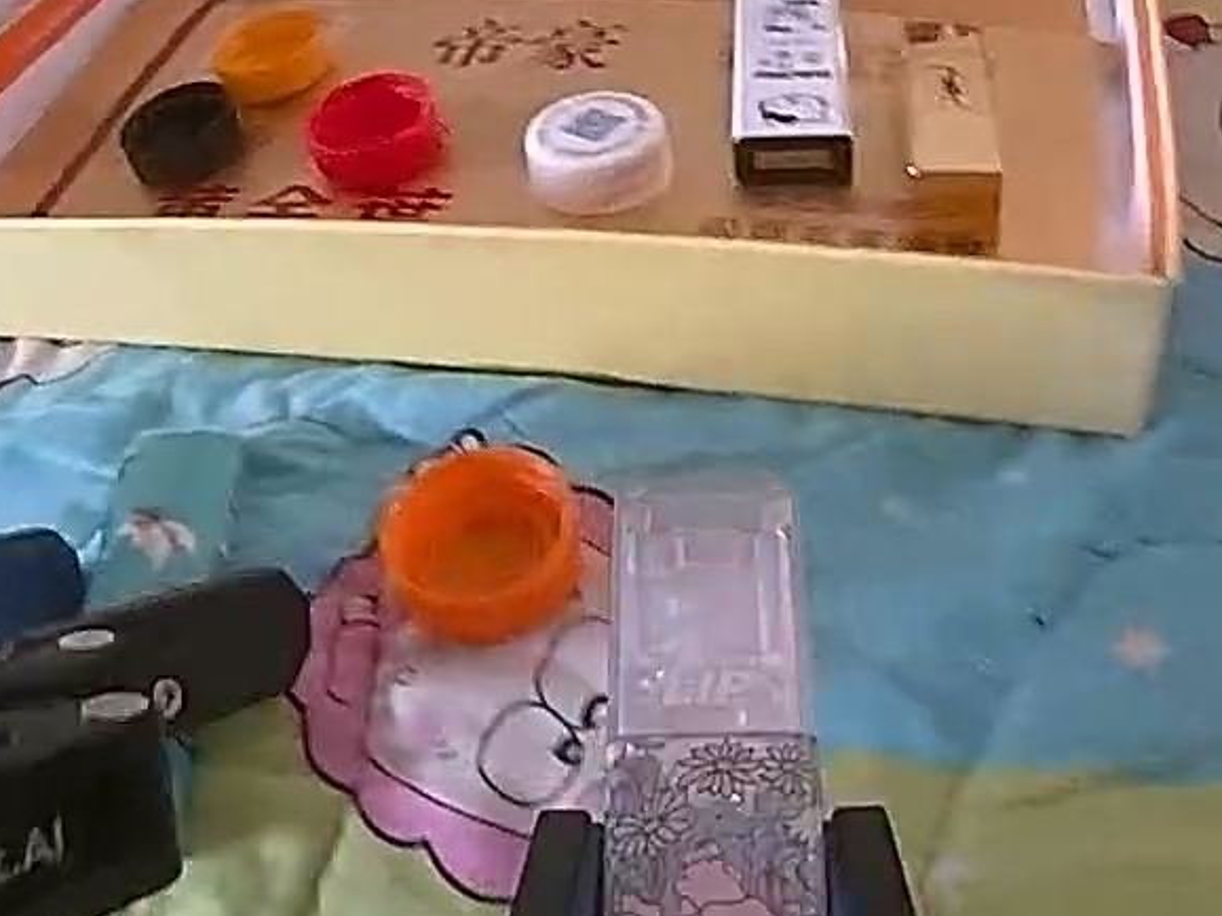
With respect to the black cap at (186, 127), the orange-rimmed shallow box at (1090, 281) is positioned to the right in the frame.
If the black cap at (186, 127) were picked up and set down at the orange cap at (480, 528), it would have traveled across the image to the right.
The way the orange-rimmed shallow box at (1090, 281) must go, vertically in the frame, to land at the black cap at (186, 127) is up.
